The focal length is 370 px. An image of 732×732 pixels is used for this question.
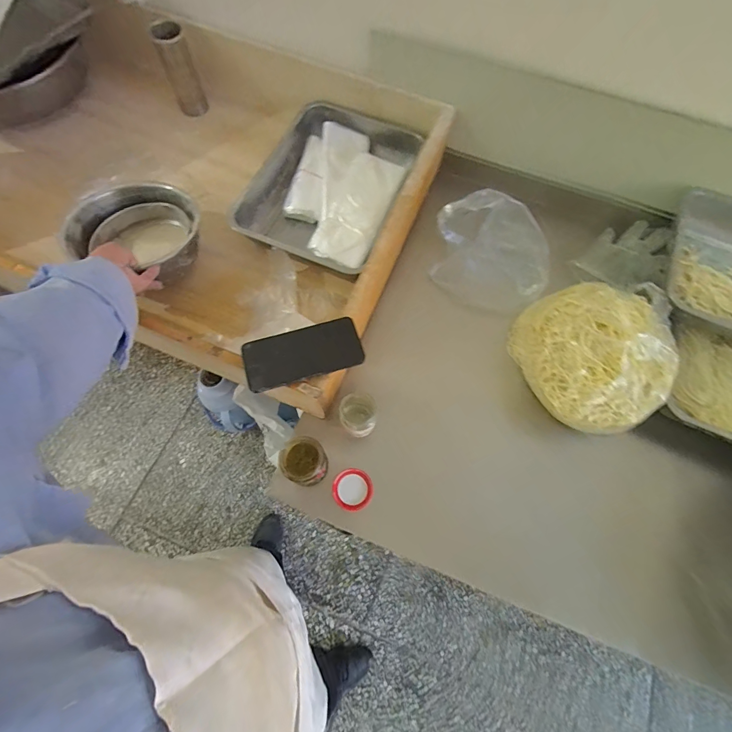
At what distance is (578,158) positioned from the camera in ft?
2.472

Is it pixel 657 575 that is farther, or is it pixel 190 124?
pixel 190 124

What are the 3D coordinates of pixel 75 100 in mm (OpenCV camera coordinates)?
(-574, -524, 724)

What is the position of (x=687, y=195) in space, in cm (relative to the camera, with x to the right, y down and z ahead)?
(62.6, -33.2, 71.4)

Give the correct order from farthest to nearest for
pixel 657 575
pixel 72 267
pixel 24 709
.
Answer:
1. pixel 657 575
2. pixel 72 267
3. pixel 24 709

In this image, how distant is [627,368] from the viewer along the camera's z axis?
57.0cm

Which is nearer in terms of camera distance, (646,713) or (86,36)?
(86,36)

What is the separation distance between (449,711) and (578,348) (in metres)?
1.214

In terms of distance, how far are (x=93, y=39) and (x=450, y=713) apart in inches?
74.22

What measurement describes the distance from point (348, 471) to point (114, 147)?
2.829ft

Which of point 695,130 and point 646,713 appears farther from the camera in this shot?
point 646,713

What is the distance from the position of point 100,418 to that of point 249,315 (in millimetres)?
1035

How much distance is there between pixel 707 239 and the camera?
2.437 ft

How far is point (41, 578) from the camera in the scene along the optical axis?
19.9 centimetres

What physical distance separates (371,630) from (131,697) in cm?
123.0

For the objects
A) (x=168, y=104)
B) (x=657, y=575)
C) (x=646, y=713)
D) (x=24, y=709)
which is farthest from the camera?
(x=646, y=713)

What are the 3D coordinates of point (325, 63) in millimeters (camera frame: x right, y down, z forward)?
(-81, -599, 727)

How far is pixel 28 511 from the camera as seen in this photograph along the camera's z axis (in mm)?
226

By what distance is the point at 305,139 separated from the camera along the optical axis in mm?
795

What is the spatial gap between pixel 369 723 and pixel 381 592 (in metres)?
0.346

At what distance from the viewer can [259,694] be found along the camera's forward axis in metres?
0.261

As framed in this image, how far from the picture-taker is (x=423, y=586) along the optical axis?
1.226 meters

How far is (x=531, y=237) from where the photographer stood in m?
0.739
